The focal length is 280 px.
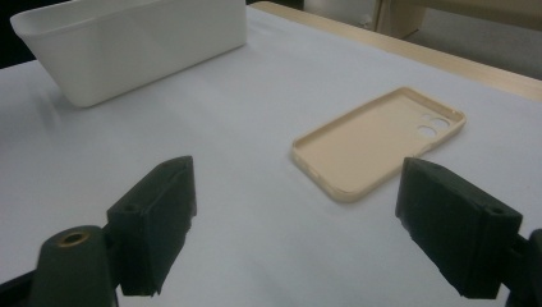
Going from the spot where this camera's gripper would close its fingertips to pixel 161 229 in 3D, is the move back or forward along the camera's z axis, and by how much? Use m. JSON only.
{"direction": "back", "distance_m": 0.043}

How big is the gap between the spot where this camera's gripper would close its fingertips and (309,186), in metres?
0.13

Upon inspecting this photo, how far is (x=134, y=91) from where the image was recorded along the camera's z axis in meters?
0.36

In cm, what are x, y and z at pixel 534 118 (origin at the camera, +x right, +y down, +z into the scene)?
(26.8, -3.6, 28.0)

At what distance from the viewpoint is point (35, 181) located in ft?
0.85

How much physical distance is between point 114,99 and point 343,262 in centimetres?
33.1

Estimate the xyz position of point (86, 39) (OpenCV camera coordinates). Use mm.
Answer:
(-199, -124, 298)

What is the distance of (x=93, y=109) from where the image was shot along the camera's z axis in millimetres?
339

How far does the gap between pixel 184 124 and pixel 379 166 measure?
205mm

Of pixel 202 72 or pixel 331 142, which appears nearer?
pixel 331 142

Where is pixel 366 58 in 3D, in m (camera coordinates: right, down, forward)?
(0.135, -0.134, 0.391)

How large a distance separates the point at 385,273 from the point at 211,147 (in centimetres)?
18.5

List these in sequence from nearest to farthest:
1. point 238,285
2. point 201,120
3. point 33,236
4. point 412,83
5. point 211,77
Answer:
point 238,285, point 33,236, point 201,120, point 412,83, point 211,77

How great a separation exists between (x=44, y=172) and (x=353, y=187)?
0.29m

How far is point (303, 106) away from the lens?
0.32 meters

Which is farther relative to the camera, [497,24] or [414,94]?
[497,24]

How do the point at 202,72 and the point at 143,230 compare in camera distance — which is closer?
the point at 143,230

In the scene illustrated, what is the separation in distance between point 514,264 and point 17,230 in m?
0.31

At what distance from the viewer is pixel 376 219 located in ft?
0.69

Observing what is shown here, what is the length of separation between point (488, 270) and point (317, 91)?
29.0 cm

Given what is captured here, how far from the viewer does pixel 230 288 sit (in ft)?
0.60

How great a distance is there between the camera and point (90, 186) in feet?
0.83

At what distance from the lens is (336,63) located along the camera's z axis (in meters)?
0.38

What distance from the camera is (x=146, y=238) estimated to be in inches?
2.49

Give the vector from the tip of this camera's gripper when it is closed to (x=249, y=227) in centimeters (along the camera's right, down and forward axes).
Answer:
(-2.5, 5.0, 10.1)

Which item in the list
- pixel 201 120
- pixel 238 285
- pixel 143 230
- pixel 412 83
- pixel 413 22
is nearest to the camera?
pixel 143 230

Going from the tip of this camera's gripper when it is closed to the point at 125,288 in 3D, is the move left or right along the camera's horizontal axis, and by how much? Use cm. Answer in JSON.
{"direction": "left", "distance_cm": 4.4}
